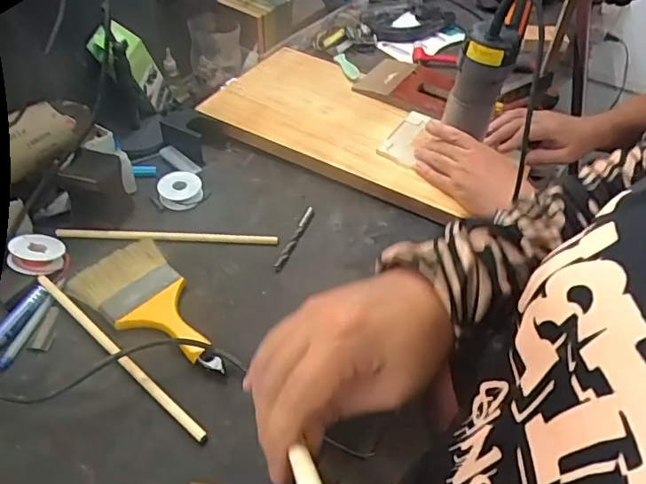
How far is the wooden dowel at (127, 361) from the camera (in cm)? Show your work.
Opposite edges: (39, 278), (204, 439)
True span parallel to the image plane: about 25.8 cm
Span in the image = sqrt((204 - 39)^2 + (439 - 278)^2) = 231 px
Focal length: about 510 px
Depth = focal length * true span / span in the image = 510 * 25.8 / 231 = 57.0 cm
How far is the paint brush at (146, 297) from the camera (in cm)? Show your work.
Opposite edges: (66, 284), (209, 342)
True span parallel to the image plane: about 18.5 cm
Span in the image = sqrt((209 - 66)^2 + (342 - 284)^2) = 154 px
Depth = focal length * true span / span in the image = 510 * 18.5 / 154 = 61.3 cm
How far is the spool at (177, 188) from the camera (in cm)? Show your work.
Opposite edges: (156, 190), (203, 190)
True span parallel to the image plane: about 7.0 cm
Span in the image = 203 - 156 = 47 px
Depth = focal length * true span / span in the image = 510 * 7.0 / 47 = 76.0 cm
